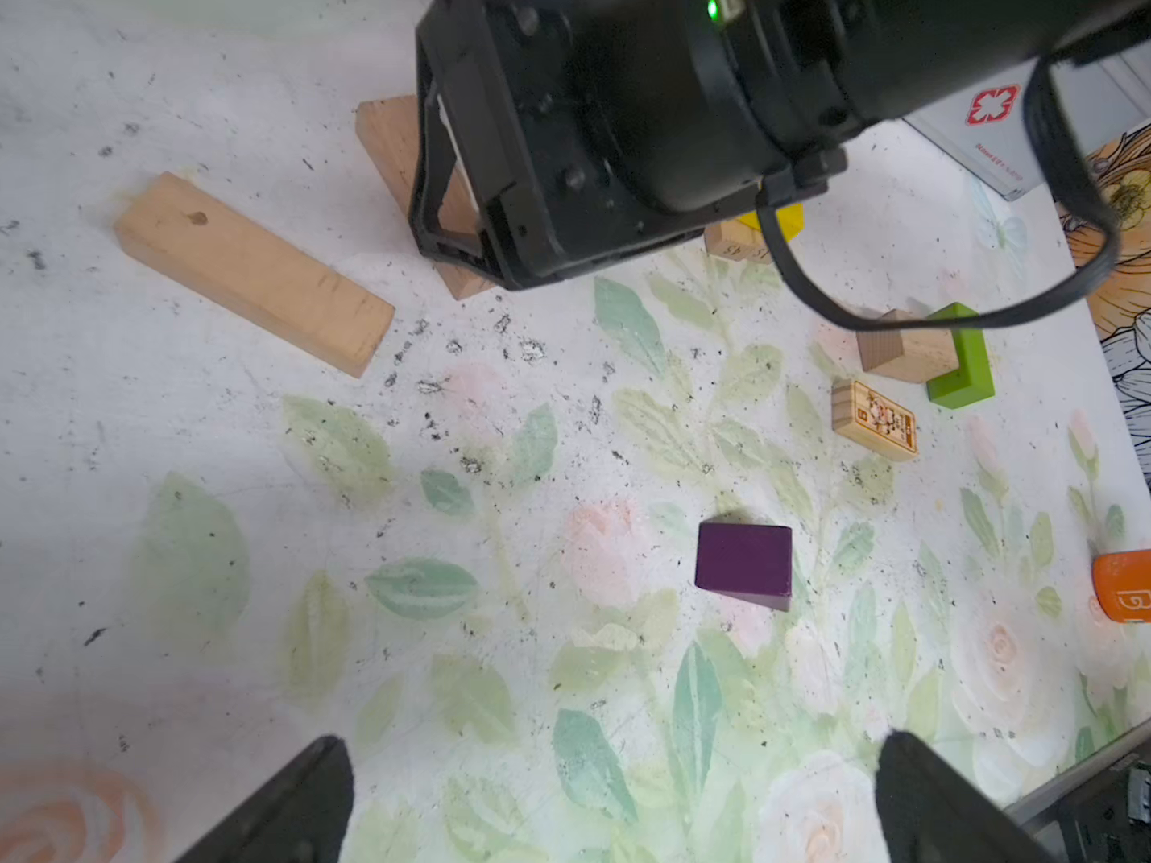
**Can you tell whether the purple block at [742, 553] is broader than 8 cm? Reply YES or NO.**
NO

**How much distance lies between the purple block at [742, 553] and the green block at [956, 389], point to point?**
about 23.0 cm

